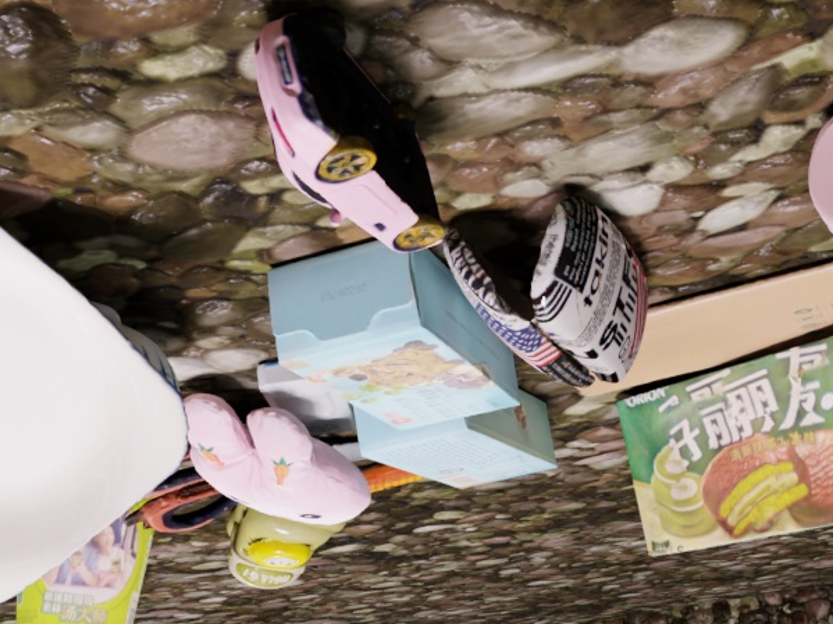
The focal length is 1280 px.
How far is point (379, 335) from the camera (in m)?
0.636
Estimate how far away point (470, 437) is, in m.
0.822
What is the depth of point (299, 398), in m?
0.786
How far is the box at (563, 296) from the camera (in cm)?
62.5
